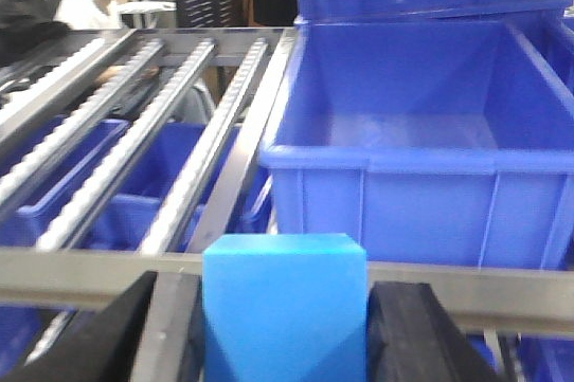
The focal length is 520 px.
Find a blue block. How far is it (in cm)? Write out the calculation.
Pixel: (283, 307)
Edges: (205, 323), (365, 323)
Size in pixels = 365 − 205 = 160 px
Physical size ≈ 3.3 cm
Distance from the camera = focal length × physical size ÷ size in pixels = 520 × 3.3 ÷ 160 = 10.7 cm
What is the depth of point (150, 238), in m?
0.711
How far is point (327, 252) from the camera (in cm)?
10.6
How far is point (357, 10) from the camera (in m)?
0.929
